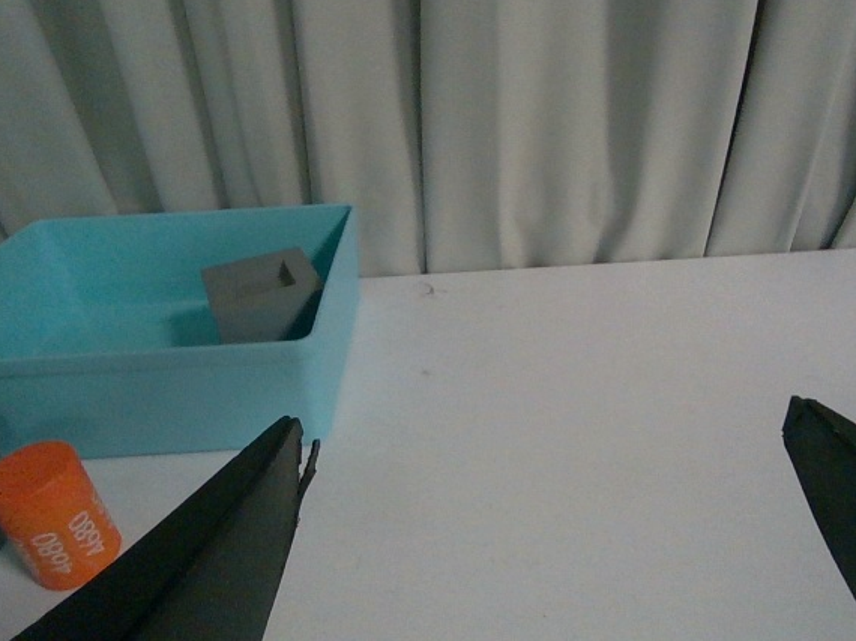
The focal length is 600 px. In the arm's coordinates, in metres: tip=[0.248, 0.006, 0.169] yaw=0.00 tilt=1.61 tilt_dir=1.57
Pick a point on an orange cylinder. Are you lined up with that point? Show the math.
Orange cylinder: pixel (45, 505)
Spot straight below the gripper: below the picture
Gap right in the picture: about -0.251 m
Gap up in the picture: about 0.156 m
Picture right, in the arm's axes = (cos(yaw), sin(yaw)) = (cos(0.00), sin(0.00)) = (1.000, 0.000)
Picture up, in the arm's axes = (-sin(yaw), cos(yaw)) = (0.000, 1.000)
Move = gap right * picture right + gap up * picture up = -0.251 * (1.000, 0.000) + 0.156 * (0.000, 1.000) = (-0.251, 0.156) m
Target = tip + move = (0.248, 0.006) + (-0.251, 0.156) = (-0.003, 0.162) m
Distance to move = sqrt((-0.251)^2 + 0.156^2) = 0.296 m
Lined up (within 0.02 m)? 0.296 >= 0.02, so no
